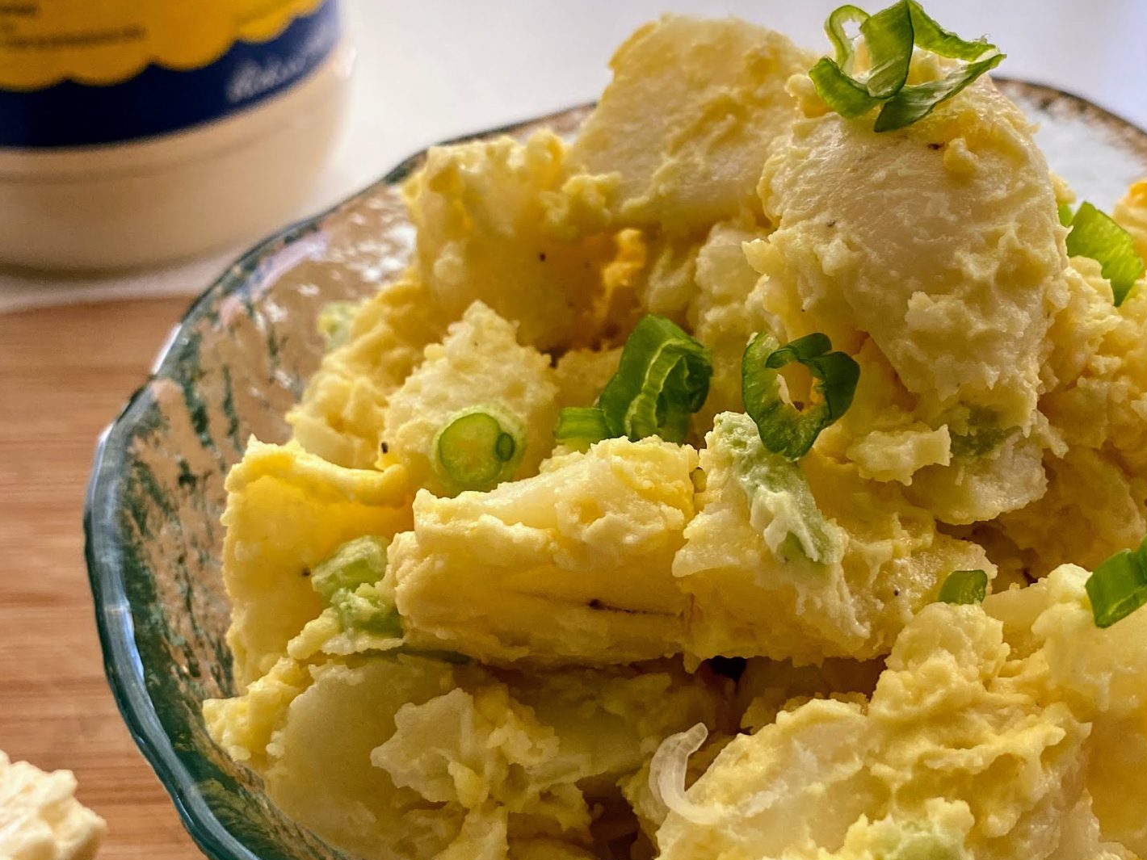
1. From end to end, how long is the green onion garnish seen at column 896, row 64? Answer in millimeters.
A ruler laid along the green onion garnish seen at column 896, row 64 would read about 22 millimeters.
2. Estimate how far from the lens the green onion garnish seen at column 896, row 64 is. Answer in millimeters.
From where the picture was taken, the green onion garnish seen at column 896, row 64 is about 290 millimeters away.
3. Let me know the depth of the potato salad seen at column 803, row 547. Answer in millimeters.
The potato salad seen at column 803, row 547 is at a depth of 272 millimeters.
